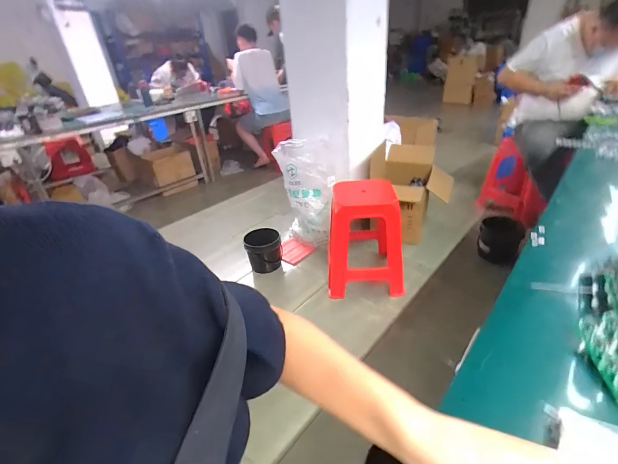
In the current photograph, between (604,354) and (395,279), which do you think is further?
(395,279)

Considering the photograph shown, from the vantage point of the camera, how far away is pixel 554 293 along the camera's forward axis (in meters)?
0.459

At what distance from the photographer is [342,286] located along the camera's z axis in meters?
1.517

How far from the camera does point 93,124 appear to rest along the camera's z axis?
2353 millimetres

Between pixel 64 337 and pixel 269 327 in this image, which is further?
pixel 269 327

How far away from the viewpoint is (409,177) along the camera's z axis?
6.560ft

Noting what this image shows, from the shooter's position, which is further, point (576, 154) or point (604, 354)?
point (576, 154)

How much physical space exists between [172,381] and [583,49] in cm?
223.7

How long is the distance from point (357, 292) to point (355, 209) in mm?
426

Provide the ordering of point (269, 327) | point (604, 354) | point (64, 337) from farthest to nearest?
point (604, 354), point (269, 327), point (64, 337)

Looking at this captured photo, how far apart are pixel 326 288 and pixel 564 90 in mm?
1725

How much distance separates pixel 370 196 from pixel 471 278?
24.60 inches

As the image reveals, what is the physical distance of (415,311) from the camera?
1.436m

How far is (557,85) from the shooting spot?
5.812 ft

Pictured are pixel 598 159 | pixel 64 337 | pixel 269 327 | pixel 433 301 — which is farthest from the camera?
pixel 433 301

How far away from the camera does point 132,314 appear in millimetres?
179

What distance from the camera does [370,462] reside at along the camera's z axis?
0.737m

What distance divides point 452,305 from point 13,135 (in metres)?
2.704

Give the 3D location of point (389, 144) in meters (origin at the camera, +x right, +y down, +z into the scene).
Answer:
(0.534, -0.579, 2.100)

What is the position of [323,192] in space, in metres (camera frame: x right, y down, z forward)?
(0.078, -0.209, 1.679)

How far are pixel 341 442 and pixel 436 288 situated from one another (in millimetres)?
827

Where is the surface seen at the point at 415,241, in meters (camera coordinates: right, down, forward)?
(0.657, 0.056, 1.970)

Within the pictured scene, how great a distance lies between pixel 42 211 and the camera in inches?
6.54
